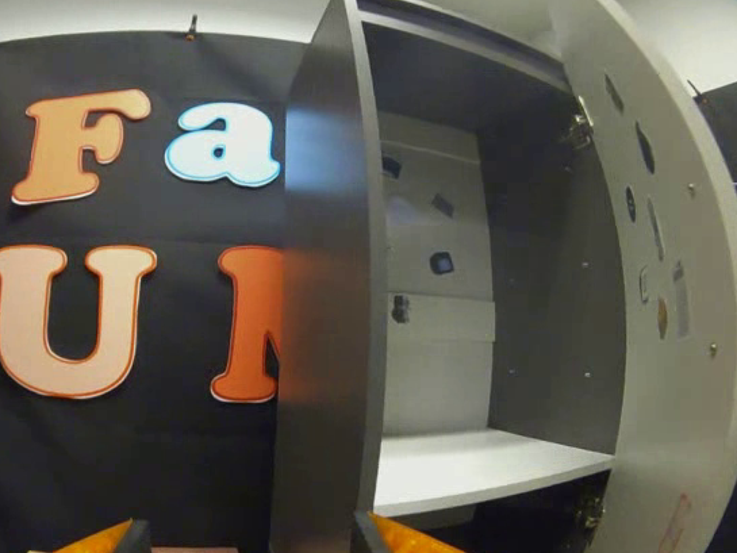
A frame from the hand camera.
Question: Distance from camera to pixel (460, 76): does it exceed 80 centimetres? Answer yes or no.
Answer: no

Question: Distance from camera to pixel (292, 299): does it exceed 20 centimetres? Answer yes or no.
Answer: yes

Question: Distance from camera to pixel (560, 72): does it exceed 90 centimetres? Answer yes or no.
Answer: no

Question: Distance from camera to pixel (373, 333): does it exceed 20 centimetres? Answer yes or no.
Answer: yes

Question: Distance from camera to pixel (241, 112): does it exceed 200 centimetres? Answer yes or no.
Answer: no

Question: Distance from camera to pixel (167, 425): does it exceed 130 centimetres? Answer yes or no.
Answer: no

